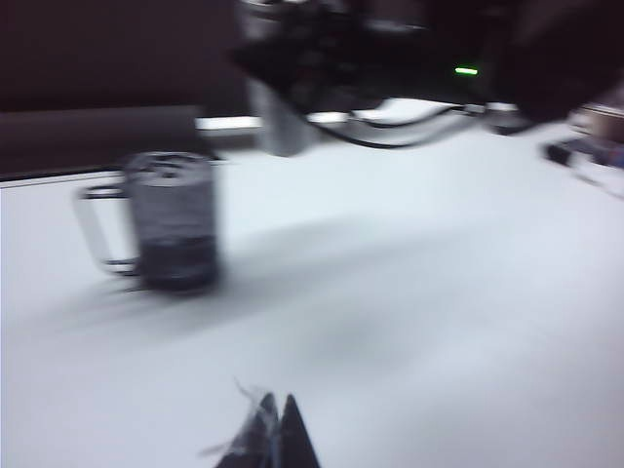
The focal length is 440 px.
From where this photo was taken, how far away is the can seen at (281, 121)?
40.4 cm
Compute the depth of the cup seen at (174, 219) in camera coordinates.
33.7 cm
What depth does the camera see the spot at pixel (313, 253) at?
44.9 cm
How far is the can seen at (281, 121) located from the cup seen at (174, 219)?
13.7 cm
